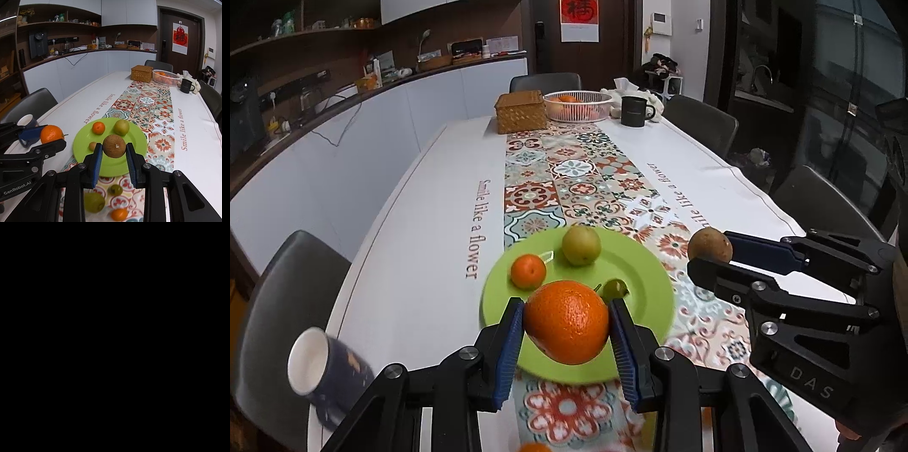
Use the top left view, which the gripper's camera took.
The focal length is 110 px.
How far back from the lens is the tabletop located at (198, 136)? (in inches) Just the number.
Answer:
12.6
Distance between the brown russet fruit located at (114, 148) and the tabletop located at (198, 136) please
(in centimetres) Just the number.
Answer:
40.2
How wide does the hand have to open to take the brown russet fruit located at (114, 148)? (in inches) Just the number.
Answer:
1.0
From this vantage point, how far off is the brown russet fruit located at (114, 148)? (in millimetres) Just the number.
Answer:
107
